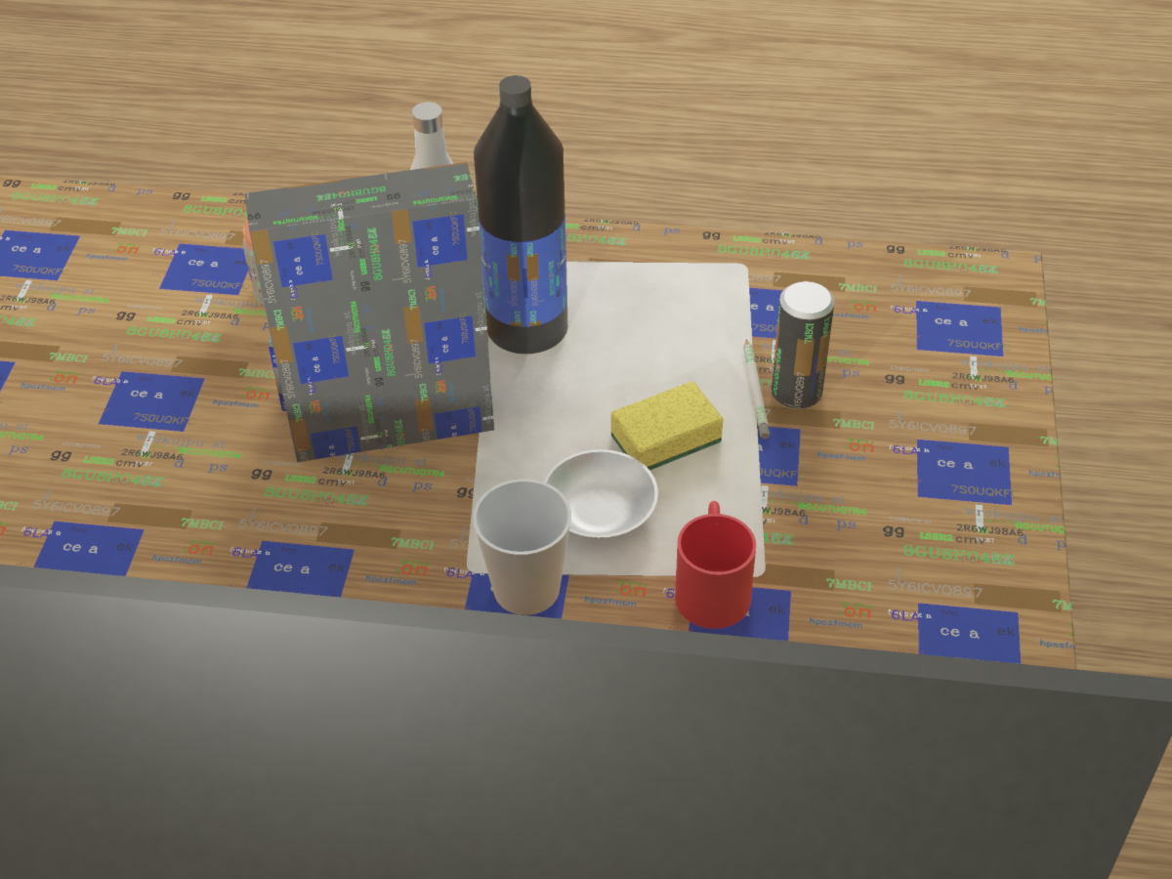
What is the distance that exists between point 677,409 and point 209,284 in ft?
1.839

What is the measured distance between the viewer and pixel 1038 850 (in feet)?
4.365

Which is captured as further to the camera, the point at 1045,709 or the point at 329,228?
the point at 329,228

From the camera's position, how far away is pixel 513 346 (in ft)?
5.791

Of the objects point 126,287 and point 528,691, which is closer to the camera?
point 528,691

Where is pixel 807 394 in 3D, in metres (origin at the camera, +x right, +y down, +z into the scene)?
(0.224, -0.046, 1.691)

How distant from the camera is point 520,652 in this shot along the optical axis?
122.4cm

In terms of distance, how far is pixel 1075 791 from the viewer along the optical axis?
1.263 m

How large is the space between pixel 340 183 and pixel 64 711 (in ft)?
1.681

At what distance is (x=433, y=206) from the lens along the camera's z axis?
1.472m

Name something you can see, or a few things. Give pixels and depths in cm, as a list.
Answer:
- pen (756, 391): 171.5 cm
- box (375, 309): 154.4 cm

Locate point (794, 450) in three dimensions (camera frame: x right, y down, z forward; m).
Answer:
(0.209, 0.011, 1.672)

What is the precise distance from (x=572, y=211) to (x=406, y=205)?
1.509 metres

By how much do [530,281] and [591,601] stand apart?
1.146 ft

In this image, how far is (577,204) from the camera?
2972 millimetres

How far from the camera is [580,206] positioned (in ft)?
9.739

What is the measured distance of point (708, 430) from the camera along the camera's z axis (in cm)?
165.6

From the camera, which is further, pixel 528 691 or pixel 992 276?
pixel 992 276
